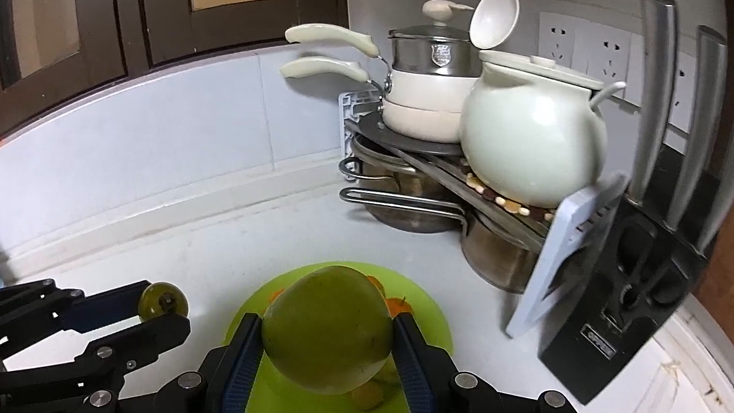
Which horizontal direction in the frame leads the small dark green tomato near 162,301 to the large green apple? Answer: right
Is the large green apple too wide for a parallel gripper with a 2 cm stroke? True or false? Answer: True.
